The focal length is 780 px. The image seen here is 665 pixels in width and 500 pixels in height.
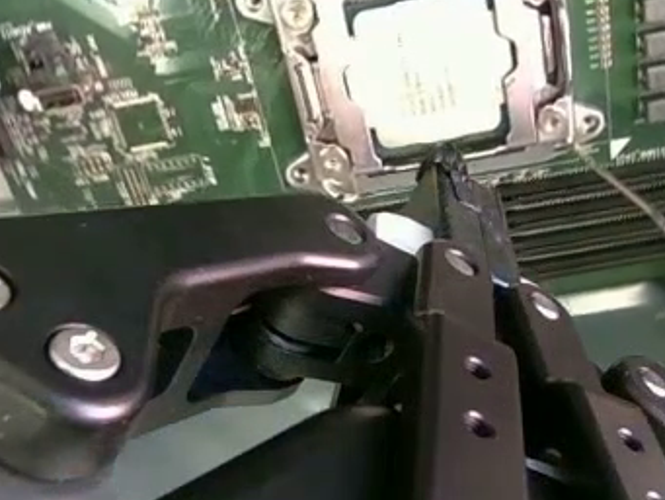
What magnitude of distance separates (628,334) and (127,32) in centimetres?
18.7

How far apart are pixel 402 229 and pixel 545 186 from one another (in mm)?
128

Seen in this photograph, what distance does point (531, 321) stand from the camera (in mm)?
118

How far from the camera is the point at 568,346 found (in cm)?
11.7

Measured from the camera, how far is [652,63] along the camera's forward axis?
228 mm

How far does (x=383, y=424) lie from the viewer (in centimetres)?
8.9

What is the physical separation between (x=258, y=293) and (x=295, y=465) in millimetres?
36

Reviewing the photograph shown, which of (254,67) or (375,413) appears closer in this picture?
(375,413)

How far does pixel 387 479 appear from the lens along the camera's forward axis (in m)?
0.081

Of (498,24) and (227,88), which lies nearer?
(498,24)

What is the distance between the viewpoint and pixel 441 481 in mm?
73

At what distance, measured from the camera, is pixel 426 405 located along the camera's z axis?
0.276ft

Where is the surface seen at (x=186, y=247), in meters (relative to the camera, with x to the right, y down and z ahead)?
(-0.018, 0.000, 0.097)

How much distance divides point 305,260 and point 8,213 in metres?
0.216

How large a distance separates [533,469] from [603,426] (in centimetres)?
1.0

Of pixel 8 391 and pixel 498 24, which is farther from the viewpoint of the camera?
pixel 498 24

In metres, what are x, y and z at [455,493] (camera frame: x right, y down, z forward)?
(0.012, 0.023, 0.072)

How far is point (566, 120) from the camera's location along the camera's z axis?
236 mm

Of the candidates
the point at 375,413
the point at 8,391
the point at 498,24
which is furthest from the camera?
the point at 498,24

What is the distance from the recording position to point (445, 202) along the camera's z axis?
149 millimetres

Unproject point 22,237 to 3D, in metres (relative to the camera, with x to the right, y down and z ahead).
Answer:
(-0.033, -0.001, 0.087)

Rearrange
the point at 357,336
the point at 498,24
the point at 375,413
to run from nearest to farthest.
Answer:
the point at 375,413, the point at 357,336, the point at 498,24

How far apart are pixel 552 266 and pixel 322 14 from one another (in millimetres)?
117
